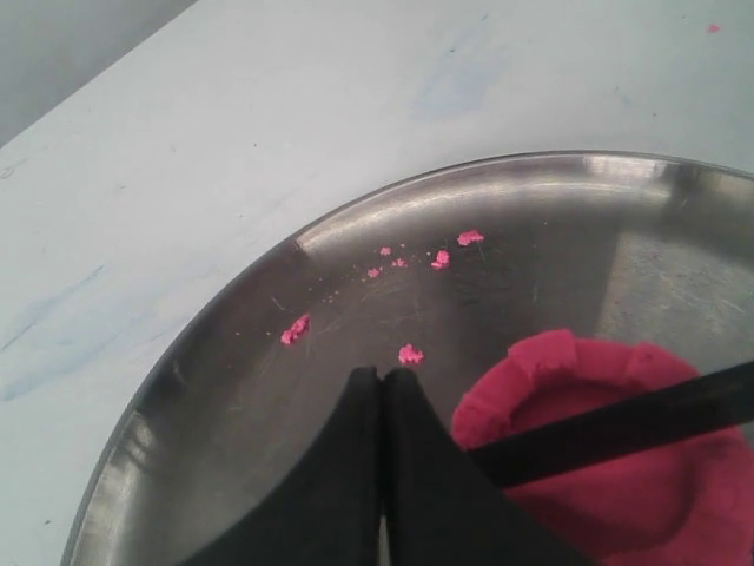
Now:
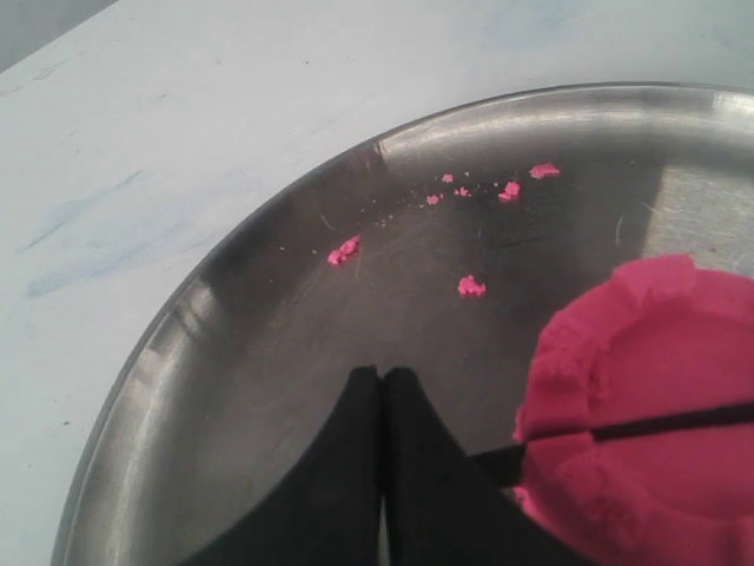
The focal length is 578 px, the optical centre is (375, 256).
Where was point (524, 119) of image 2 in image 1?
[449, 191]
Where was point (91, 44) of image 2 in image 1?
[50, 139]
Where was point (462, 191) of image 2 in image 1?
[399, 262]
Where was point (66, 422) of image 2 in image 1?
[47, 521]
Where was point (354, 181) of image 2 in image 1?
[300, 262]
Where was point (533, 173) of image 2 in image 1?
[460, 241]
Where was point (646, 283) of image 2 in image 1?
[536, 358]
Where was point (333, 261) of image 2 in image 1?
[286, 340]
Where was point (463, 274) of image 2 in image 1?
[402, 343]
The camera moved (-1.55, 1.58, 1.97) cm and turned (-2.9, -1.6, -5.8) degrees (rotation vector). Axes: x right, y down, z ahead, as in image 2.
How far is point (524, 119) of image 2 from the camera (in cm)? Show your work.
In image 1: (449, 191)
Lens distortion: small
Corrected for the turn = (449, 191) rotated by (2.9, 1.6, 5.8) degrees = (474, 170)
Shift in y = 170 - 119 = 51 px
Pixels from centre = 170 - 256 = -86 px
Depth = (focal length · move down - pixels from centre · move ahead) / shift = (578 · 1.58 - (-86) · 1.97) / 51 = (913.24 - (-169.42)) / 51 = 1082.66 / 51 = 21.2 cm
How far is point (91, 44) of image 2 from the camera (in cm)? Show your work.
In image 1: (50, 139)
Lens distortion: small
Corrected for the turn = (50, 139) rotated by (2.9, 1.6, 5.8) degrees = (82, 79)
Shift in y = 79 - 44 = 35 px
Pixels from centre = 79 - 256 = -177 px
Depth = (focal length · move down - pixels from centre · move ahead) / shift = (578 · 1.58 - (-177) · 1.97) / 35 = (913.24 - (-348.69)) / 35 = 1261.93 / 35 = 36.1 cm
